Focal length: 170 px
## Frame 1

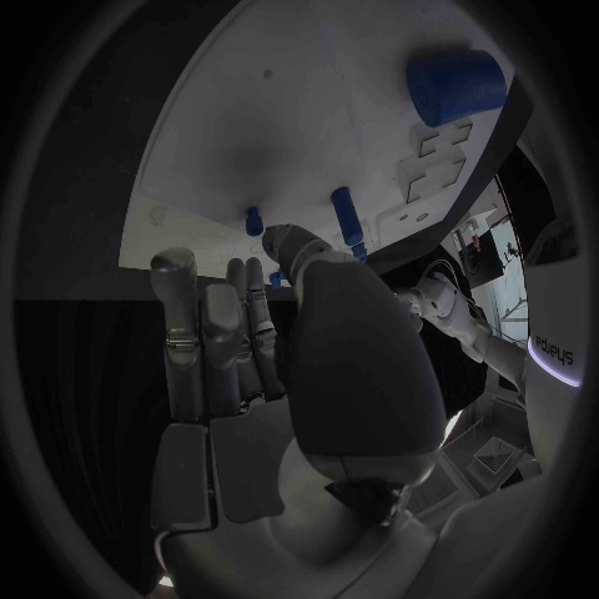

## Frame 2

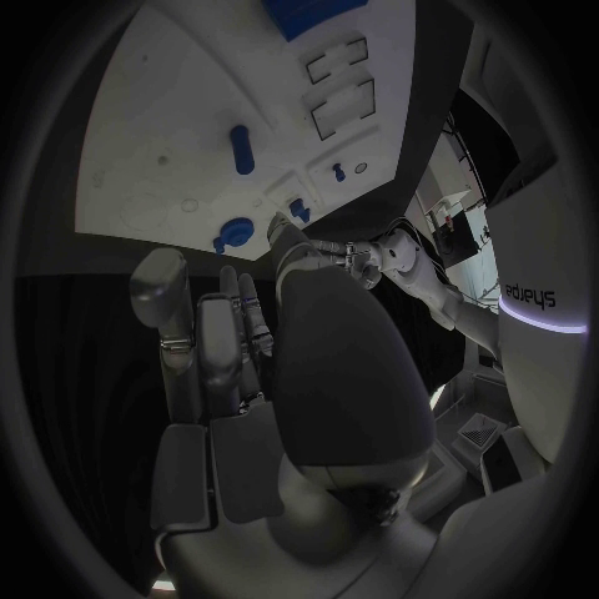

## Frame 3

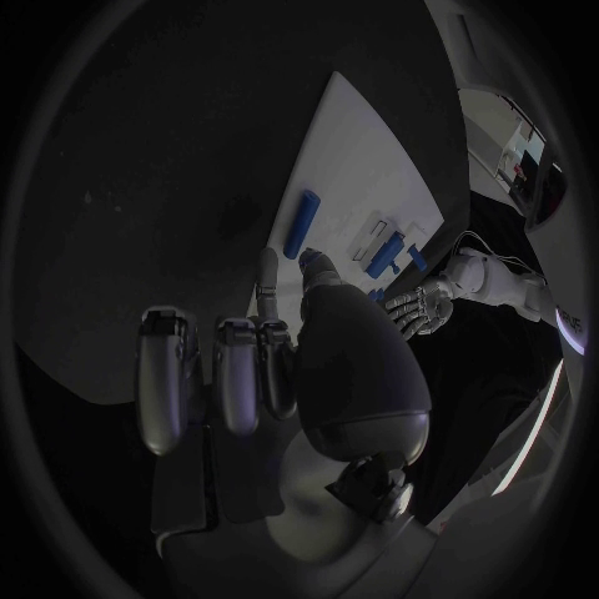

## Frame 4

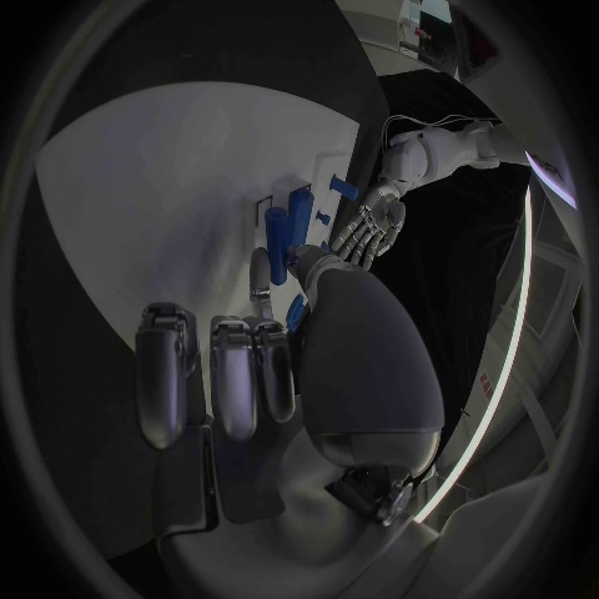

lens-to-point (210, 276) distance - 12.2 cm
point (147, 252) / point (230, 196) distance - 6.1 cm
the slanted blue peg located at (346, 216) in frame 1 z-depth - 11.9 cm
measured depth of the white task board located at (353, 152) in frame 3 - 10.9 cm
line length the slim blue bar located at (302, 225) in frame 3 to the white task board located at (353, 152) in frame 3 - 6.3 cm
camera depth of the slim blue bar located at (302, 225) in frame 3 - 12.5 cm
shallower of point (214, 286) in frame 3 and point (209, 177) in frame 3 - Point (209, 177) in frame 3
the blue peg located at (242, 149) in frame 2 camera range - 11.4 cm
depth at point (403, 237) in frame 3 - 20.0 cm
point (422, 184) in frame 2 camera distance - 113.7 cm
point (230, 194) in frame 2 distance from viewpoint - 19.7 cm
